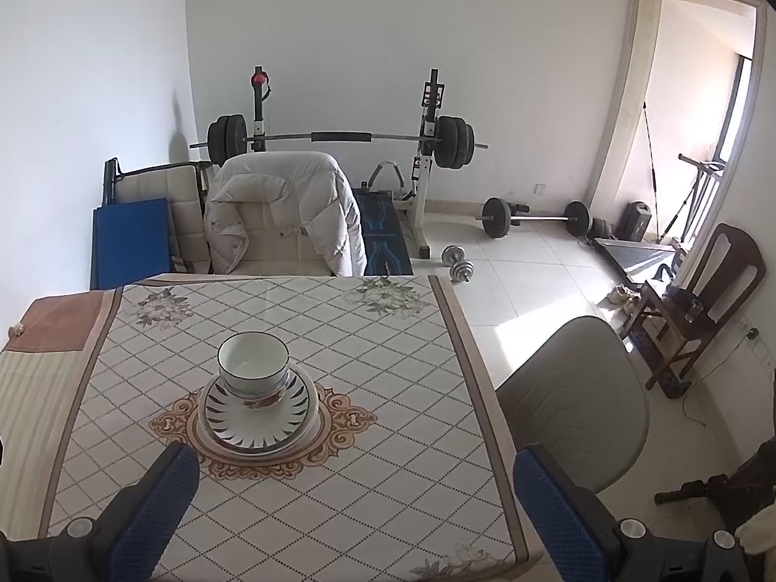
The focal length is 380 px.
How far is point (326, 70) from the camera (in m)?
1.91
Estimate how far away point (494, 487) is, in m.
0.57
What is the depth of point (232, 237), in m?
1.34
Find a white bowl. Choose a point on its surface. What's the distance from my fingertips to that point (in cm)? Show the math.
Where the fingertips would meet: pixel (357, 442), depth ~ 12.9 cm
White bowl: pixel (252, 359), depth ~ 58.9 cm
Ahead = object depth - fingertip depth = 58.9 - 12.9 = 46.0 cm
Right of the fingertips ~ -16.2 cm
Down from the fingertips ~ -0.2 cm
Total distance = sqrt(ahead**2 + right**2 + down**2) = sqrt(46.0**2 + (-16.2)**2 + (-0.2)**2) = 48.8 cm
